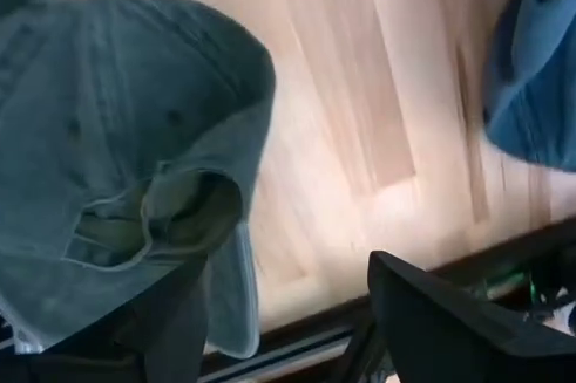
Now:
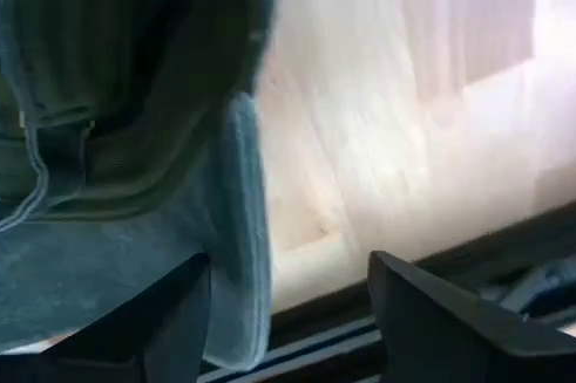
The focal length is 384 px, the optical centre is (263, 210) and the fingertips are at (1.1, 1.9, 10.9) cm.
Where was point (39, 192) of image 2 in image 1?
[146, 248]
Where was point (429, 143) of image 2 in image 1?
[365, 222]
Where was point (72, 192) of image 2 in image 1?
[161, 249]
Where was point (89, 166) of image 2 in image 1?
[170, 237]
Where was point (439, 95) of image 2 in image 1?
[365, 194]
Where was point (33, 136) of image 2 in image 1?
[146, 220]
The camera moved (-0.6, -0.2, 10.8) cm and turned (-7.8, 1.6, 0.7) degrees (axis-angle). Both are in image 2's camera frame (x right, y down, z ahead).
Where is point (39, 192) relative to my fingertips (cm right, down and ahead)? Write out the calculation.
In image 1: (146, 248)
Lens distortion: small
Corrected for the turn = (146, 248) rotated by (7.8, -1.6, -0.7) degrees = (135, 197)
Disparity in x = 135 − 39 = 96 px
Pixels from centre = 135 − 263 = -128 px
Depth = (focal length × move right − pixels from centre × move ahead) ÷ disparity = (384 × (-0.6) − (-128) × 10.8) ÷ 96 = (-230.4 − (-1382.4)) ÷ 96 = 1152 ÷ 96 = 12.0 cm
Right of the camera = (x − centre x) × depth ÷ focal length = (39 − 263) × 12.0 ÷ 384 = -7.0 cm
Down from the camera = (y − centre y) × depth ÷ focal length = (192 − 210) × 12.0 ÷ 384 = -0.6 cm
Offset = (right, down, depth) − fingertips = (-7.0, -0.6, 12.0) − (1.1, 1.9, 10.9) = (-8.1, -2.5, 1.1) cm
Is that point where the fingertips would close? no
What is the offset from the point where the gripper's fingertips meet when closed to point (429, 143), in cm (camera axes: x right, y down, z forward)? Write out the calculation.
In image 1: (365, 222)
Lens distortion: small
Corrected for the turn = (365, 222) rotated by (7.8, -1.6, -0.7) degrees = (354, 168)
Disparity in x = 354 − 429 = -75 px
Pixels from centre = 354 − 263 = 91 px
Depth = (focal length × move right − pixels from centre × move ahead) ÷ disparity = (384 × (-0.6) − 91 × 10.8) ÷ (-75) = (-230.4 − 982.8) ÷ (-75) = -1213.2 ÷ (-75) = 16.2 cm
Right of the camera = (x − centre x) × depth ÷ focal length = (429 − 263) × 16.2 ÷ 384 = 7.0 cm
Down from the camera = (y − centre y) × depth ÷ focal length = (143 − 210) × 16.2 ÷ 384 = -2.8 cm
Offset = (right, down, depth) − fingertips = (7.0, -2.8, 16.2) − (1.1, 1.9, 10.9) = (5.9, -4.7, 5.3) cm
Is that point where the fingertips would close? no
